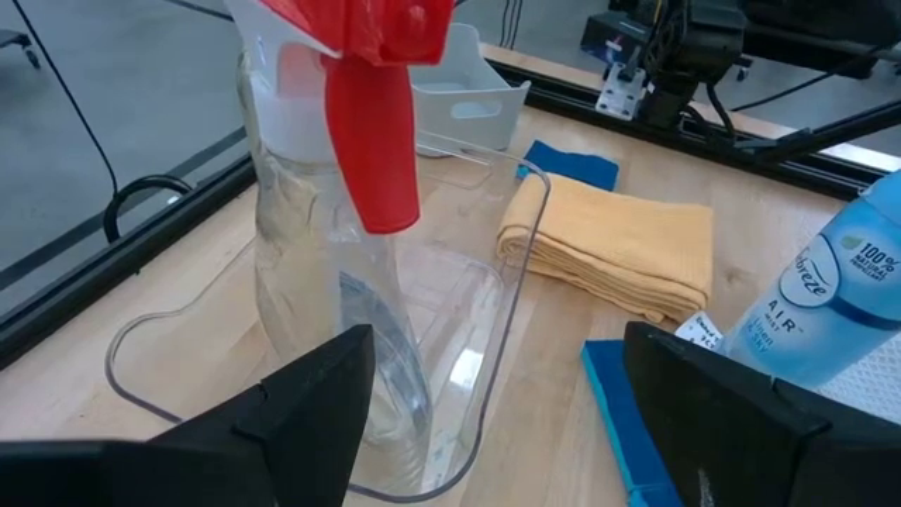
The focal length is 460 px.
Q: What's the distance from the claw tips to the red-trigger bottle at 338,211? (in centimeters)
A: 6.0
